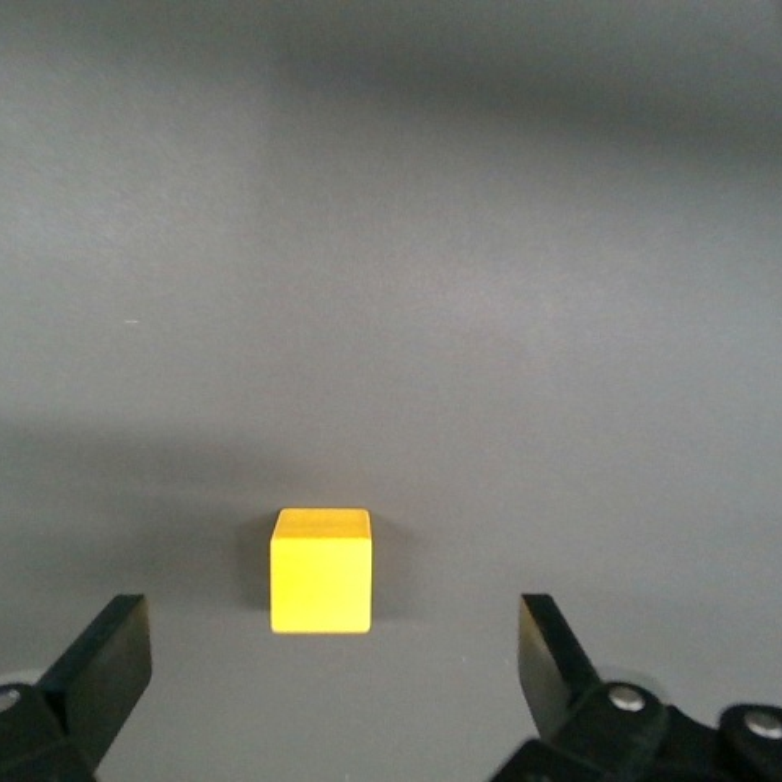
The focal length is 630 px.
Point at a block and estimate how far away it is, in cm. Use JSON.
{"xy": [320, 544], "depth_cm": 30.8}
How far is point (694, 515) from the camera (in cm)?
36.8
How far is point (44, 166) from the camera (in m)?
0.330
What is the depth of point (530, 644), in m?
0.138
